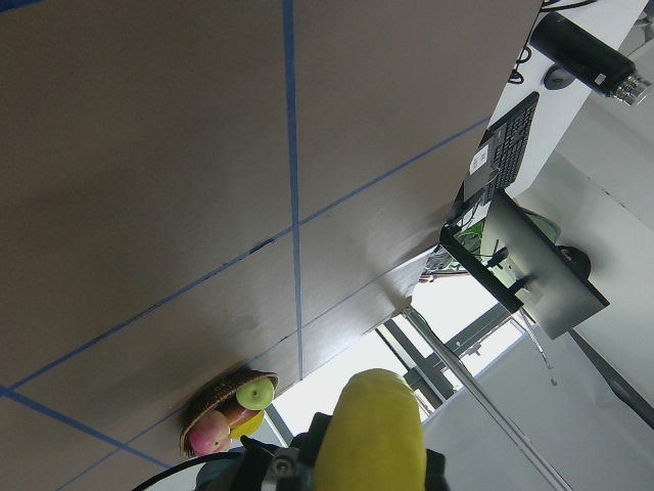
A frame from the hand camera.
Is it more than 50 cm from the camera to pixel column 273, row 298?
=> Yes.
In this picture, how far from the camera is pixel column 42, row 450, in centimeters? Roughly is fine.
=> Around 69 cm.
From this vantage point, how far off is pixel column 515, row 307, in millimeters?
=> Around 1187 mm.
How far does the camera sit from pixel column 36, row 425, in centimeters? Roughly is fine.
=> Around 63 cm.
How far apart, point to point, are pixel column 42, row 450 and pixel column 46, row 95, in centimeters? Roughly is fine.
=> Around 59 cm.
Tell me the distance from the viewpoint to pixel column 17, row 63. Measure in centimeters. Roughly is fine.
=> Around 29 cm.
